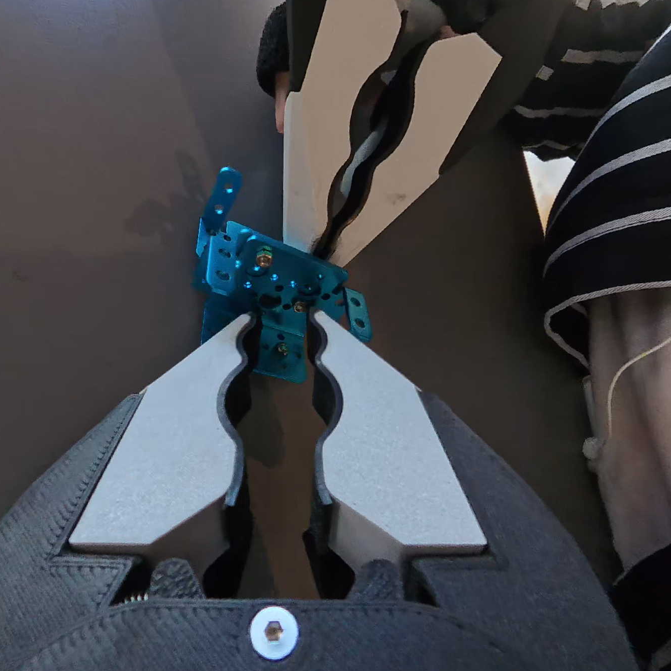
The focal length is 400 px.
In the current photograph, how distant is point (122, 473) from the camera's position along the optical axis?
0.070 metres

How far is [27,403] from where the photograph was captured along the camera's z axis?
0.107 metres

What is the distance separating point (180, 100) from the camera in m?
0.170

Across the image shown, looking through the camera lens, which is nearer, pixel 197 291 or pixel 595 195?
pixel 197 291

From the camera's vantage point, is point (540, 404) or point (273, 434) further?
point (540, 404)

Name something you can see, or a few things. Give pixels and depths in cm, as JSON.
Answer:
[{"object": "dark table", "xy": [13, 234], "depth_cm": 11.8}, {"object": "blue metal bracket assembly", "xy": [269, 286], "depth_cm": 14.0}]

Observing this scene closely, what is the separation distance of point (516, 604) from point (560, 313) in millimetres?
224

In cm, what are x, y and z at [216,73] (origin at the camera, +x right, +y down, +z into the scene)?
(-5.7, -11.9, 18.6)

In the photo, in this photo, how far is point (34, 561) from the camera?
5.5cm

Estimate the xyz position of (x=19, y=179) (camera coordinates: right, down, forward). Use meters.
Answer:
(-0.105, -0.051, 0.124)

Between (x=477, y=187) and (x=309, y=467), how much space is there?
220 millimetres

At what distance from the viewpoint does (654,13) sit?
0.290 metres

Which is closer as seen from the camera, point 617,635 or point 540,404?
point 617,635

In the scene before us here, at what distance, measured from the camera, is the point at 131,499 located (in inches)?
2.59

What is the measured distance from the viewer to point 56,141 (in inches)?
5.30

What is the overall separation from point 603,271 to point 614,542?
0.151 meters

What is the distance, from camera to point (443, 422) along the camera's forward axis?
3.52 inches

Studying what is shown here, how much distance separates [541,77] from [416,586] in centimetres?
32.5
